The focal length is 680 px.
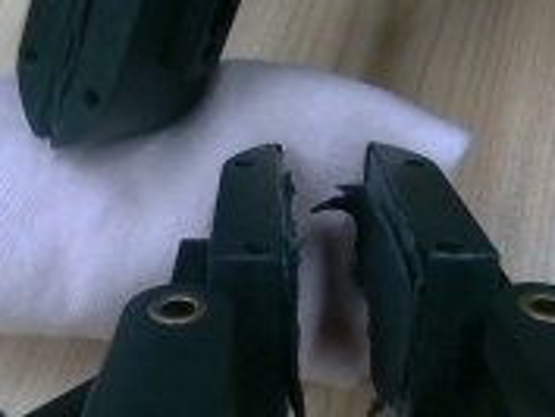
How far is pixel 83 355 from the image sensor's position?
121mm

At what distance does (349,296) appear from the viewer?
0.09m

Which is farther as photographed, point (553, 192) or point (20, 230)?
point (553, 192)

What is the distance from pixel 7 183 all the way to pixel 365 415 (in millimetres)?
66

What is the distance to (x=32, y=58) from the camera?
0.313 ft

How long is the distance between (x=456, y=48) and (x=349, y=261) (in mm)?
66

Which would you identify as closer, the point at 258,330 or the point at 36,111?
the point at 258,330

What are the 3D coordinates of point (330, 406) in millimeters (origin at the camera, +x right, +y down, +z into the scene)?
(9, 32, 111)

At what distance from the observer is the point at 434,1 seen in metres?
0.14

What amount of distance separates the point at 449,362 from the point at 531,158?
6.9cm

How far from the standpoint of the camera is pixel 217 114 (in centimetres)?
9.6

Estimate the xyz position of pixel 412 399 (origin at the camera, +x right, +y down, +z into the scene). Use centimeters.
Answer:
(1.4, 2.0, 7.0)

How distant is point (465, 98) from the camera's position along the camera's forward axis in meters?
0.13

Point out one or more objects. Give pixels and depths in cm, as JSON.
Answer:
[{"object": "soft matt pale-pink cloth", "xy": [83, 217], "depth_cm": 9.6}, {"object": "small folded pale-pink cloth", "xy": [36, 217], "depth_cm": 9.6}]

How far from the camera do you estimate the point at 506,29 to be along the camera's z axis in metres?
0.14

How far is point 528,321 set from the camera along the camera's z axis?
2.45 inches

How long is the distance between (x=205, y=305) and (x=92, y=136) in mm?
40

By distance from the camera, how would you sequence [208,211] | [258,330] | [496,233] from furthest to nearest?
[496,233] → [208,211] → [258,330]
